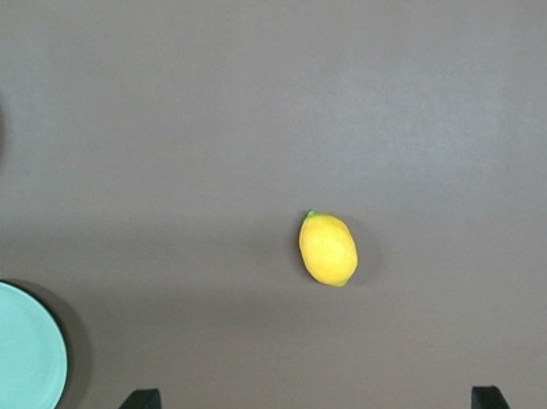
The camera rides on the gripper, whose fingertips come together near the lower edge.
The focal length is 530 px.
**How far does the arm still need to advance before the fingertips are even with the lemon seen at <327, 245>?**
0.411 metres.

